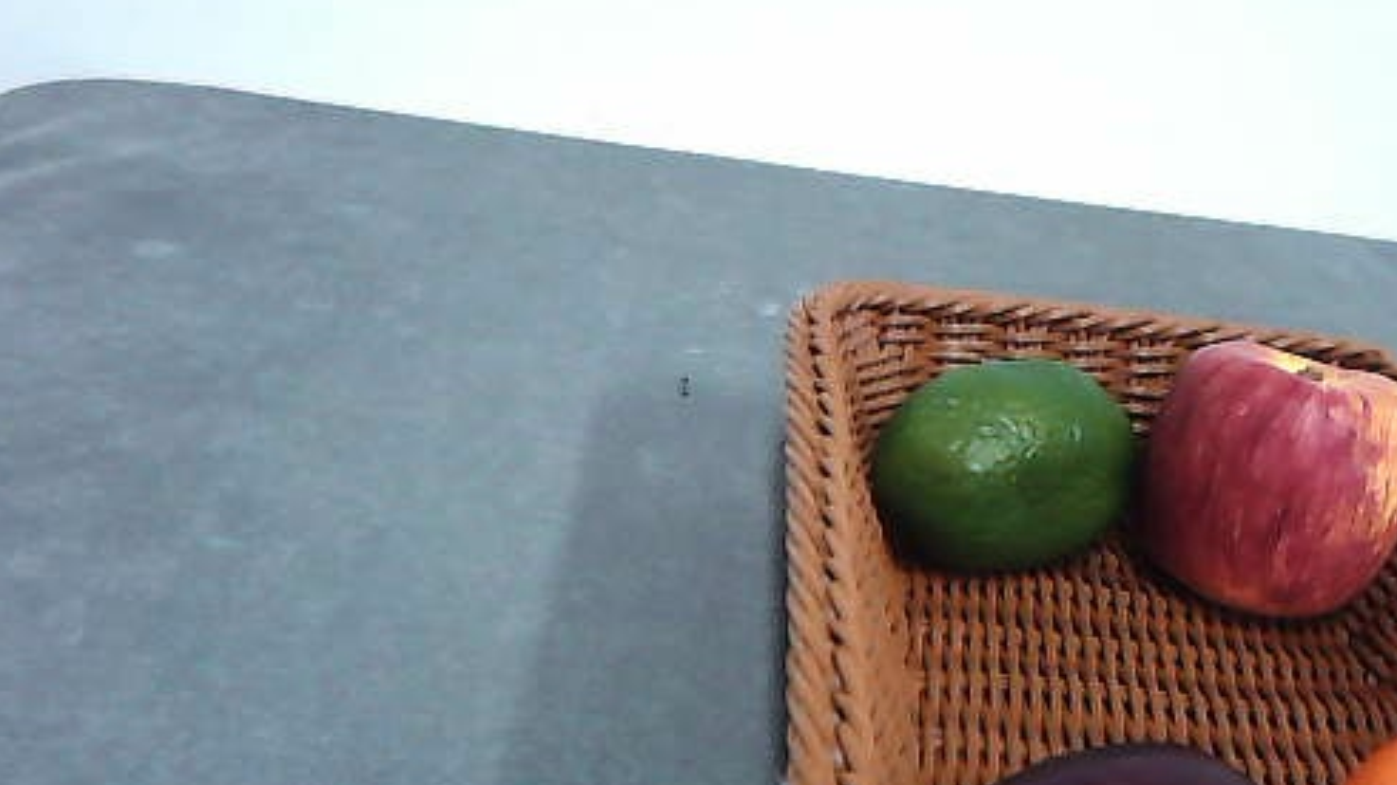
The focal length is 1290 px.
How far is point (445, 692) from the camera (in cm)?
31.2
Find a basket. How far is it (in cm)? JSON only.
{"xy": [931, 681], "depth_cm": 32.2}
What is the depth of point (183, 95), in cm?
67.2
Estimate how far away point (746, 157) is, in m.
0.705
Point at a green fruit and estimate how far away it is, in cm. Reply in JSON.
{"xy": [1005, 456], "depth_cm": 33.5}
